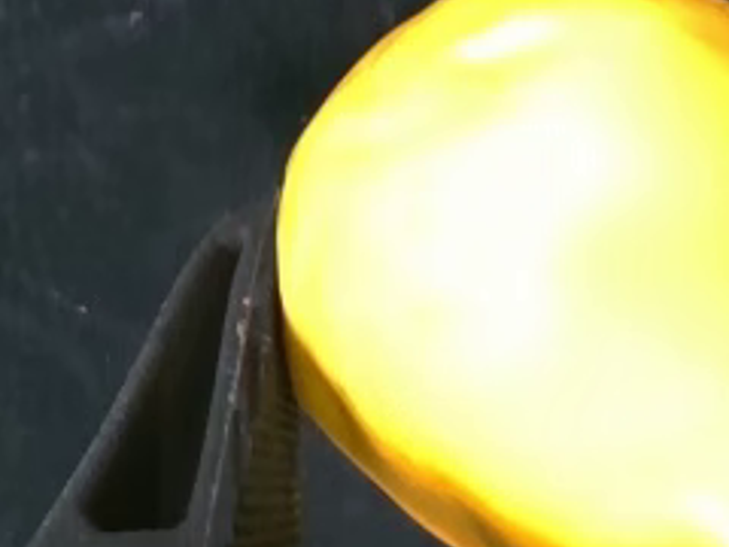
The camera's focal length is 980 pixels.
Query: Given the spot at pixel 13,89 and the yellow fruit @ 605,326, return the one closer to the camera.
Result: The yellow fruit @ 605,326.
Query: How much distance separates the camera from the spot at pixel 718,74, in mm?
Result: About 86 mm.
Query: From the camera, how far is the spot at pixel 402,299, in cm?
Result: About 9.0 cm.
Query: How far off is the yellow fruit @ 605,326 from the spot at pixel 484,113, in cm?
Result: About 2.4 cm.
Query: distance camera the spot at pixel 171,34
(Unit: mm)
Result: About 130 mm.
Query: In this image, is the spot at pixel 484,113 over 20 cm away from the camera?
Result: No.
